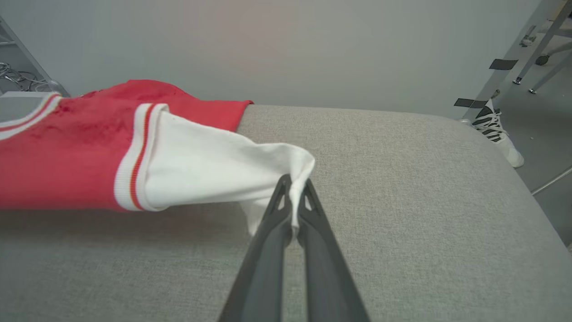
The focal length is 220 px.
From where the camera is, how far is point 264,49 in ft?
1.575

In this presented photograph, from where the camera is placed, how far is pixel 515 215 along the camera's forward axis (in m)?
0.233

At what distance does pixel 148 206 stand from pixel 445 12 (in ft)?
1.715

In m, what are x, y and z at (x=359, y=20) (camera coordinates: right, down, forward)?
(0.138, -0.263, 0.409)

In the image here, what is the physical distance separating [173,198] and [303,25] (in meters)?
0.437

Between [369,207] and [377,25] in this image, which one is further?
[377,25]

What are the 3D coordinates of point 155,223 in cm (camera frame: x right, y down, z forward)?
(-12.6, 6.0, 21.3)

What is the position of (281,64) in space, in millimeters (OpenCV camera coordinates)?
(-11, -217, 501)

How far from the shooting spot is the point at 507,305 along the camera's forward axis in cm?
17.3

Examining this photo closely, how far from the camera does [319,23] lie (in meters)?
0.426

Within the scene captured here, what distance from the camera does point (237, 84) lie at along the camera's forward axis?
1.811 ft

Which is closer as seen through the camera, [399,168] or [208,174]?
[208,174]

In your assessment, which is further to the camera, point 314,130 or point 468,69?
point 468,69

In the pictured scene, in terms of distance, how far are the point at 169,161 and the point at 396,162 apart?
25.2 centimetres

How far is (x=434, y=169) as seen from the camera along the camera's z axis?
0.270m

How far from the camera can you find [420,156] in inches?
11.15

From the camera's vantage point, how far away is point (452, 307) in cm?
17.2

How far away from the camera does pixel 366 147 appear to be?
292 millimetres

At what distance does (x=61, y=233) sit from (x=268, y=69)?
0.452 meters

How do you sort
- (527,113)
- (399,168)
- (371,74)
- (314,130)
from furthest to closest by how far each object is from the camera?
(527,113) > (371,74) > (314,130) > (399,168)

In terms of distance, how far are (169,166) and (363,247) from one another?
6.85 inches

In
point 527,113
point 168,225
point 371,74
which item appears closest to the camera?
point 168,225

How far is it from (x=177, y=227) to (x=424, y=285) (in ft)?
0.740
